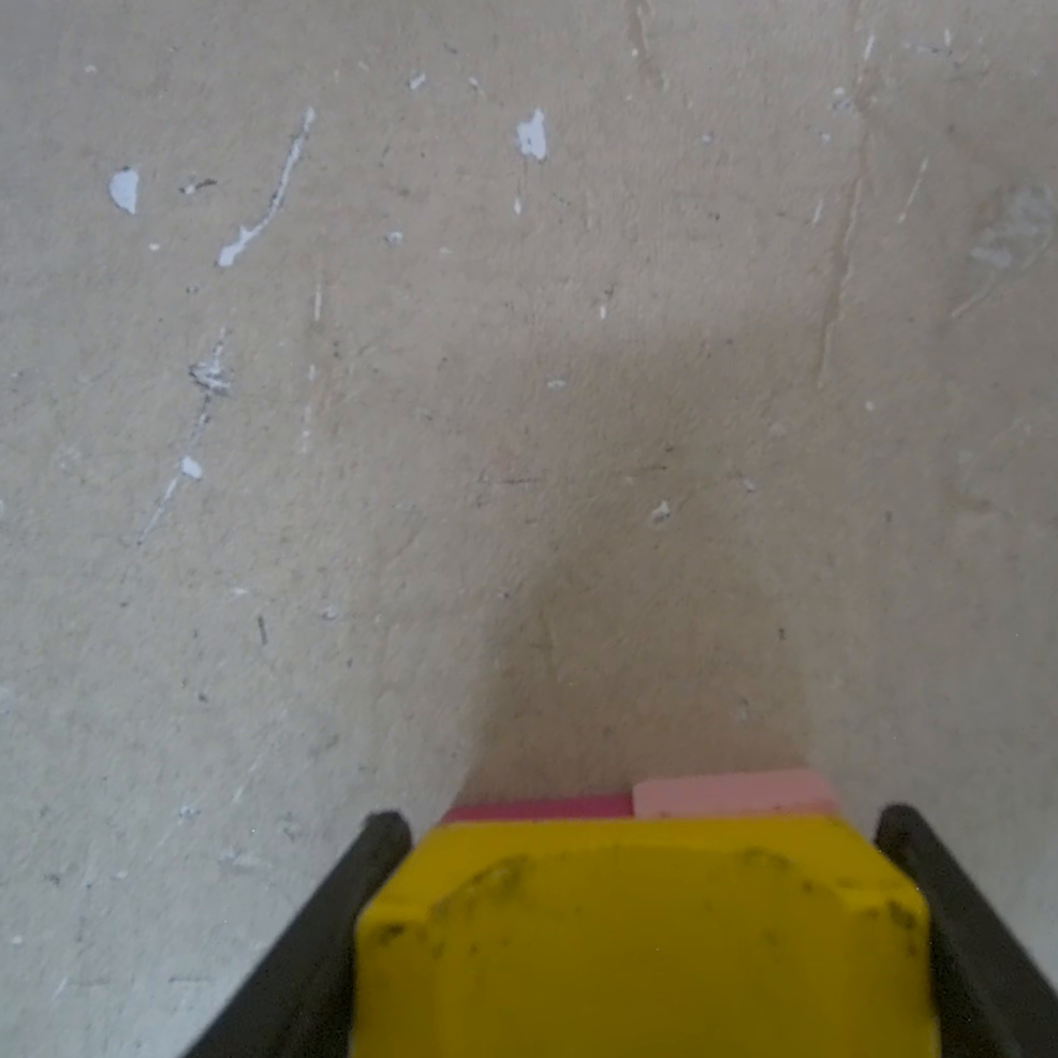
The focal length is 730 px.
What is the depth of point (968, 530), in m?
0.12
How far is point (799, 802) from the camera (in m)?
0.11
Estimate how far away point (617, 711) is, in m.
0.12
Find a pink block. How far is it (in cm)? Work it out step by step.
Position in the image: (767, 790)
Endpoints: (633, 795), (831, 791)
Size in the image = sqrt((831 - 633)^2 + (795 - 791)^2) = 198 px
Actual size ≈ 3.1 cm
Depth = focal length * actual size / size in the image = 730 * 3.1 / 198 = 11.4 cm
